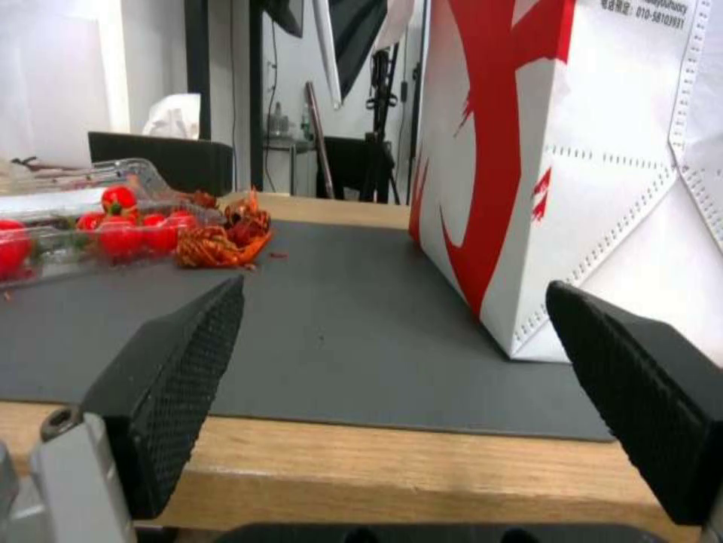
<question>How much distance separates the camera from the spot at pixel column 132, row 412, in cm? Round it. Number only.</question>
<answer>7</answer>
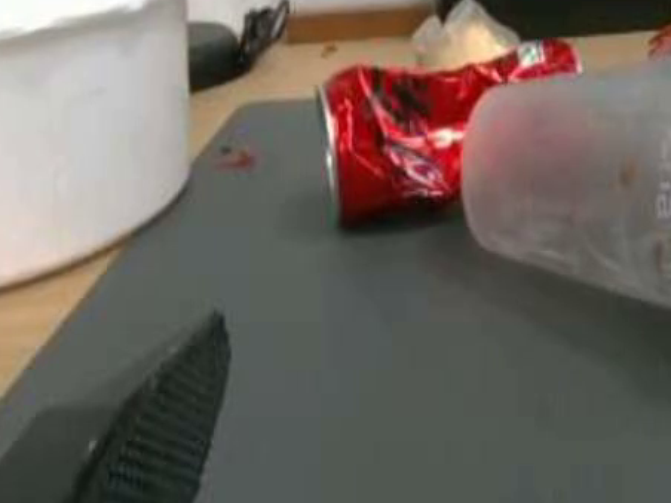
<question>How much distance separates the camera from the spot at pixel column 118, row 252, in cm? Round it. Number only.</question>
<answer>37</answer>
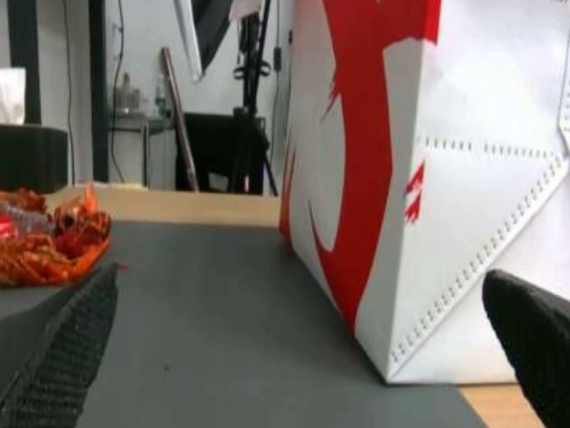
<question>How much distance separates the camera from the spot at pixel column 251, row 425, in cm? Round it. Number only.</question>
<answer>19</answer>
